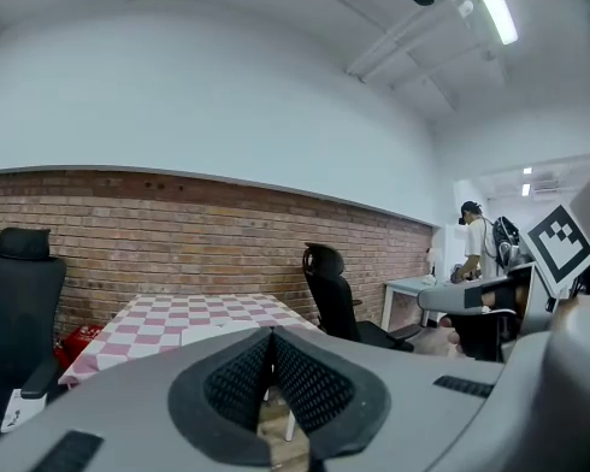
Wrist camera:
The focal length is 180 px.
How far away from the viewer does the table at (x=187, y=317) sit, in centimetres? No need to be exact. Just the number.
64

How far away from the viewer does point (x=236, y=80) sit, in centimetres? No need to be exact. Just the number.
93

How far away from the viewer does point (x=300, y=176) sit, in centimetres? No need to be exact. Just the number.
114

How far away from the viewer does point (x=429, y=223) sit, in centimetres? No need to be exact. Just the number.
211

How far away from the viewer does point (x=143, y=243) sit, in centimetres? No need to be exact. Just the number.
79

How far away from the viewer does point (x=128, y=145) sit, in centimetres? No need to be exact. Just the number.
64

